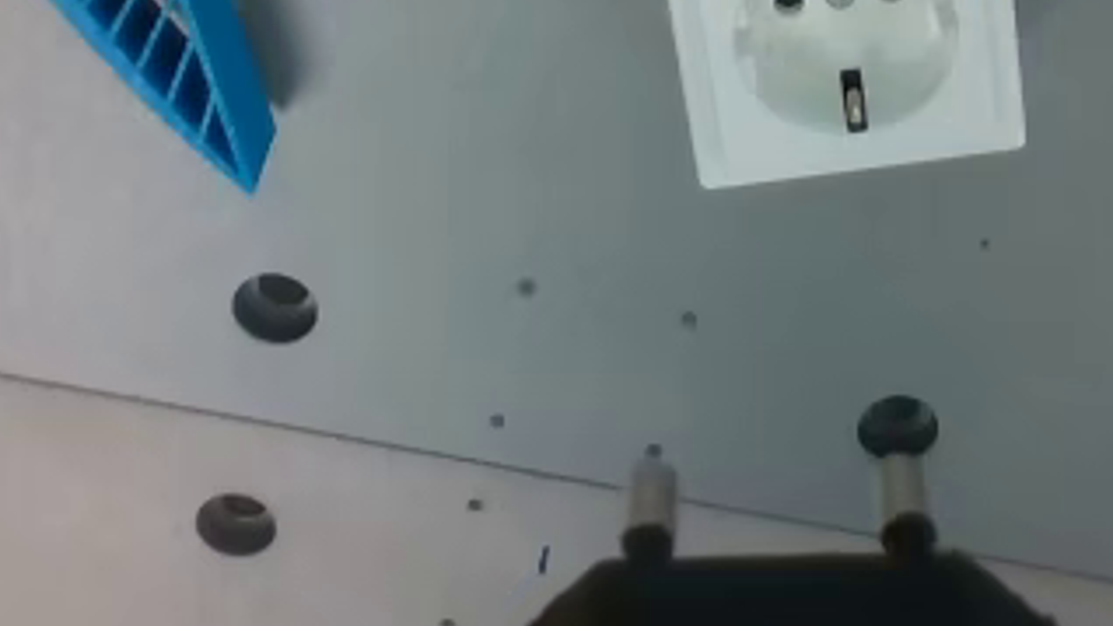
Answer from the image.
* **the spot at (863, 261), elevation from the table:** 0.0cm.
